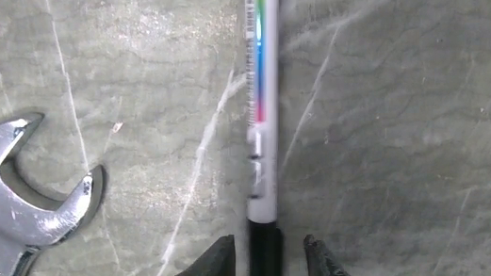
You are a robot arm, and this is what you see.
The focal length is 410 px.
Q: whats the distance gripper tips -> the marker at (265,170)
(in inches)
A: 1.1 in.
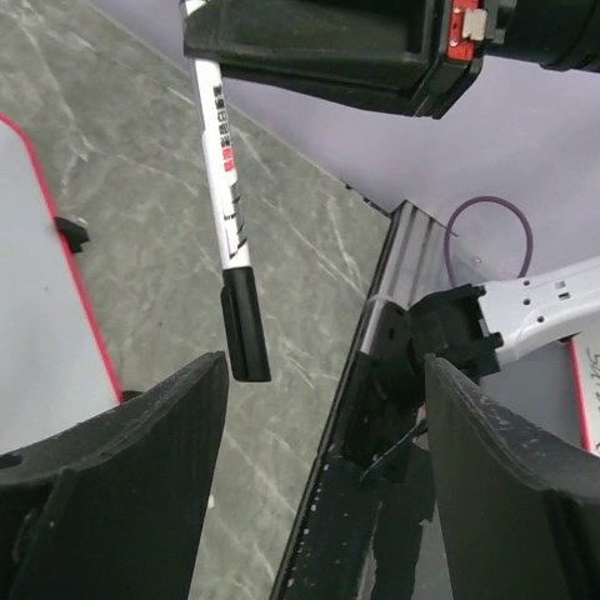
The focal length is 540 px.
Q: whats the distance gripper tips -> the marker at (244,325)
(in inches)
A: 1.9 in.
